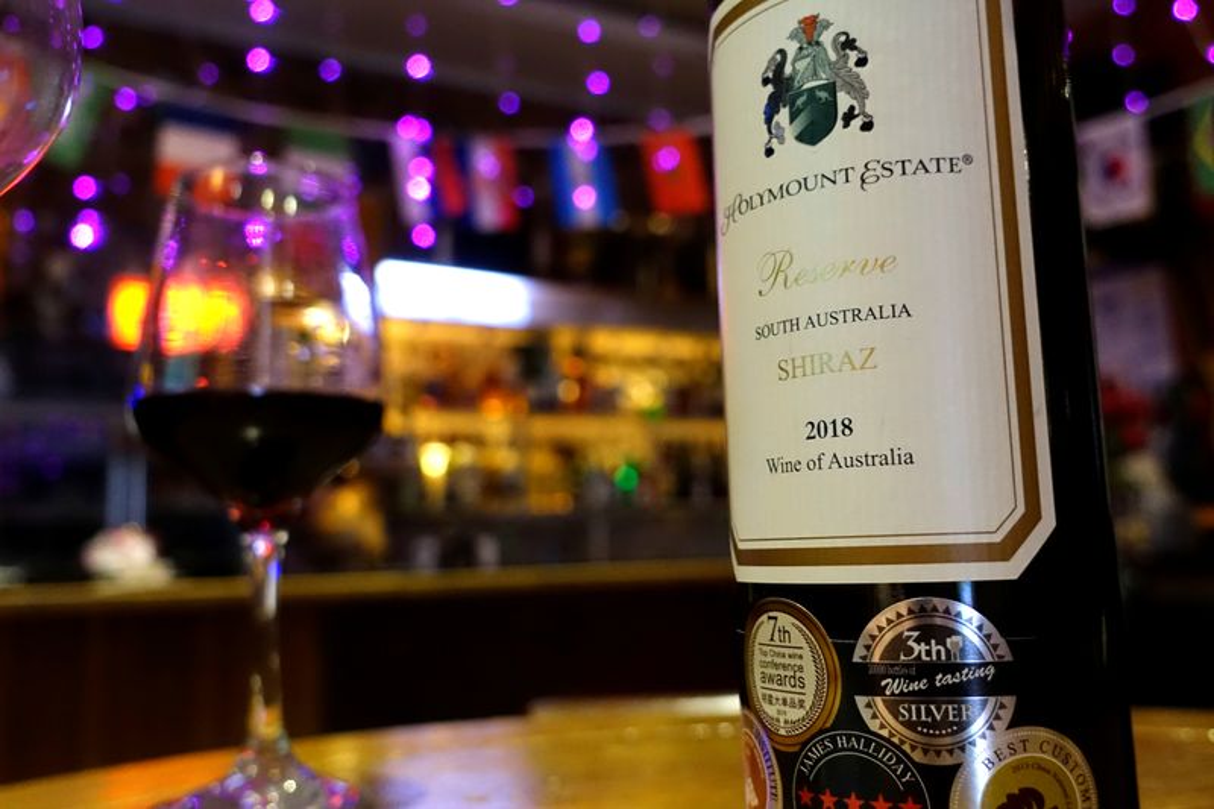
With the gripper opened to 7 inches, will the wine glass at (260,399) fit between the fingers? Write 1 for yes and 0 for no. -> 1
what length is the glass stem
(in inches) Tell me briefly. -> It comes to about 2.9 inches.
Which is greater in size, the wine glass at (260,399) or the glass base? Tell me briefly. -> The wine glass is the bigger object.
